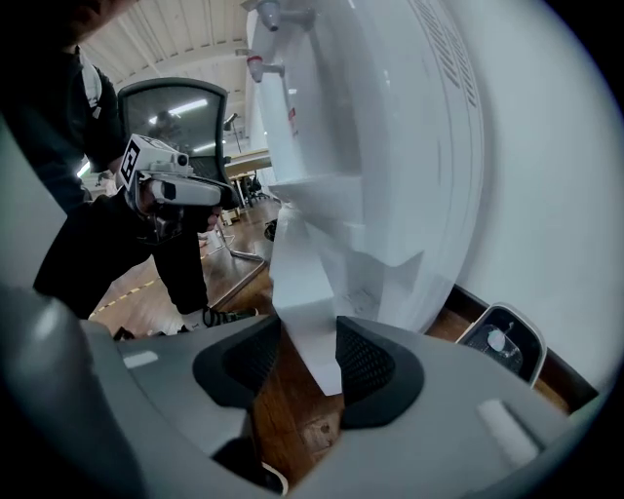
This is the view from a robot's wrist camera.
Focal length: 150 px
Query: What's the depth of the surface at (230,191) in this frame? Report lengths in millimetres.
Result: about 161 millimetres
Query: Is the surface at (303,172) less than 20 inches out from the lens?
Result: yes
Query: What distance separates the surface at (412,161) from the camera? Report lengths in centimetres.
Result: about 6.8 centimetres
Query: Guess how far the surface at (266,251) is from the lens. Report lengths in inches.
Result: about 39.9 inches
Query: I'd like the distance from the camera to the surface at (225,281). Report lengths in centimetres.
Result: about 76.0 centimetres
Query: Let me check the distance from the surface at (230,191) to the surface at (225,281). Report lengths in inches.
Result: about 30.1 inches
